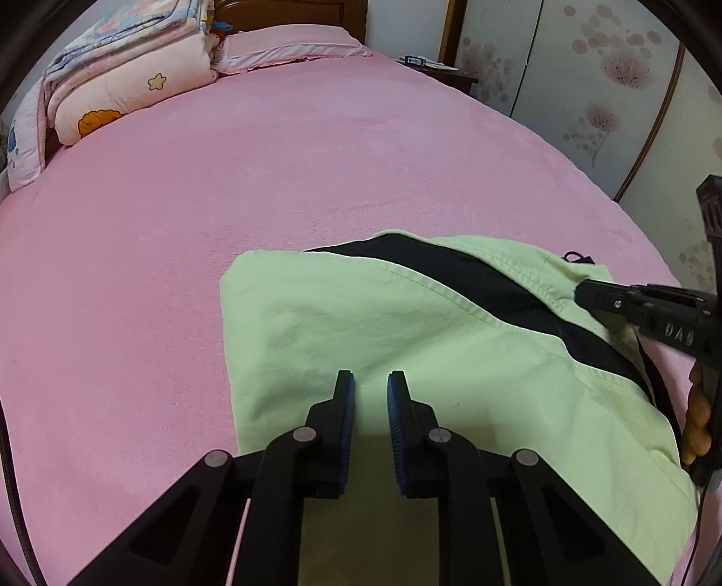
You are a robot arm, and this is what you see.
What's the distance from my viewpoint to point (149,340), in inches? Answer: Close to 6.2 in.
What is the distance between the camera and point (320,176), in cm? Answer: Point (320,176) sits about 28.3 cm away.
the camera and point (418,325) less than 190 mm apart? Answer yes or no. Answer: yes
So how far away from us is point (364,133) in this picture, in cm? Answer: The depth is 36.4 cm.
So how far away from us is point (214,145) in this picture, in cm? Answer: The depth is 33.4 cm.
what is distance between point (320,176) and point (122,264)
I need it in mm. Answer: My estimate is 219 mm.
